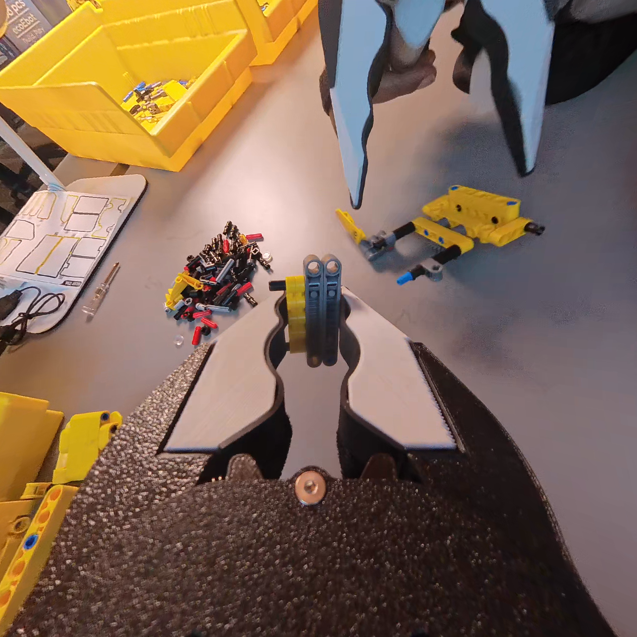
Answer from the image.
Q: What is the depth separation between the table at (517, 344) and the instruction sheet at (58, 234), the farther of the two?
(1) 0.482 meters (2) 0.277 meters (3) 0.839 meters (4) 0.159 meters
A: (4)
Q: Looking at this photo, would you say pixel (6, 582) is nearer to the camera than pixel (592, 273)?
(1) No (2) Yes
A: (2)
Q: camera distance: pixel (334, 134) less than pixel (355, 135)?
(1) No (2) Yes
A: (1)
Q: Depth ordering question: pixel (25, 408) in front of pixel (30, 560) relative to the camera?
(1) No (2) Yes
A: (1)
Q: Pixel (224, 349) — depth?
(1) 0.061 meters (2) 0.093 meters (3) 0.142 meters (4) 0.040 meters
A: (2)
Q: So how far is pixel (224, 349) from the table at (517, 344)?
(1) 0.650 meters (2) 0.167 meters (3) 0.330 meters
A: (2)
